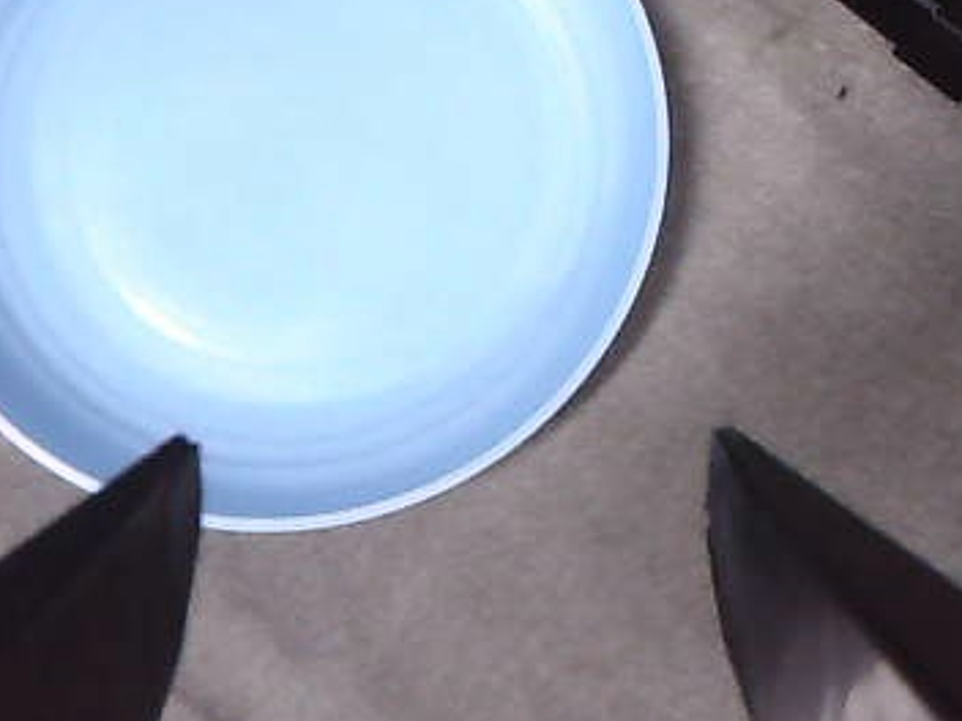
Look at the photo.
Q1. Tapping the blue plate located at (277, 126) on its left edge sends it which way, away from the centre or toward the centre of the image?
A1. Toward the centre

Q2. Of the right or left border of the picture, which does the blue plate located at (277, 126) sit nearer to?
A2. Left

